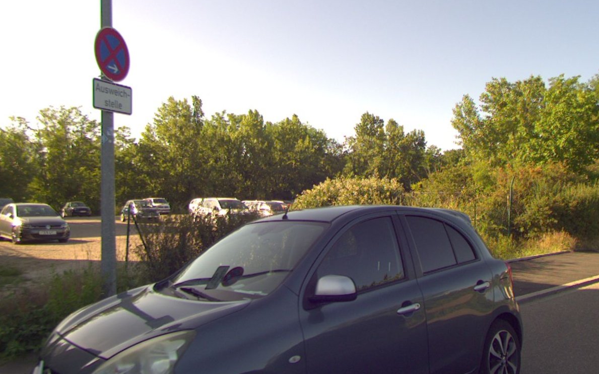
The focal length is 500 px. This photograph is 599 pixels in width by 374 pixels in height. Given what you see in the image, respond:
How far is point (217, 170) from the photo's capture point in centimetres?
7869

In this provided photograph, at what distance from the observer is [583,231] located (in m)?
15.1

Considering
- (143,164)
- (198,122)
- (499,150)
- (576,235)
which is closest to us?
(576,235)

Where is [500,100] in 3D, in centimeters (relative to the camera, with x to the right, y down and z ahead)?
(1509, -630, 3763)

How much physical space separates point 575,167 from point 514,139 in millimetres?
15286

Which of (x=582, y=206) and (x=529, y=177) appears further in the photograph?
(x=529, y=177)

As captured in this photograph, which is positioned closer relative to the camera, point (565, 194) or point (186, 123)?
point (565, 194)

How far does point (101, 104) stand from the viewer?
17.9 ft

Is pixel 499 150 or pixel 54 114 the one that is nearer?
pixel 499 150

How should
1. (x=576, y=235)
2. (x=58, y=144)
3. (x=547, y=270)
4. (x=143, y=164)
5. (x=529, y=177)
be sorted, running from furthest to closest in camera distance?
(x=143, y=164), (x=58, y=144), (x=529, y=177), (x=576, y=235), (x=547, y=270)

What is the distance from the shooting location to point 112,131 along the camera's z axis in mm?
72155

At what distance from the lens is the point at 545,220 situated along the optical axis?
1489 centimetres

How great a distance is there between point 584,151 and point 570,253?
6.86 meters

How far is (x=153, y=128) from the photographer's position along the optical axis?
74956mm

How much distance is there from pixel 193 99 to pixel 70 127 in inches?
695

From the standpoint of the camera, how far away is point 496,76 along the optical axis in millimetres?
39632

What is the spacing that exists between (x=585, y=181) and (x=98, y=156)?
211ft

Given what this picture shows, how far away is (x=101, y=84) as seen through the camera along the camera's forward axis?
546cm

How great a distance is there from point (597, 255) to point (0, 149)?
43151 millimetres

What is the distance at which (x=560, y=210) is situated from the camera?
1471cm

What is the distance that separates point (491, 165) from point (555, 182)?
12.9 meters

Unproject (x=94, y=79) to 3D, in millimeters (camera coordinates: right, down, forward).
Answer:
(-2216, -1112, 5395)

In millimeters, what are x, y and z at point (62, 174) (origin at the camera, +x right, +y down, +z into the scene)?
(-30540, -1595, 64410)
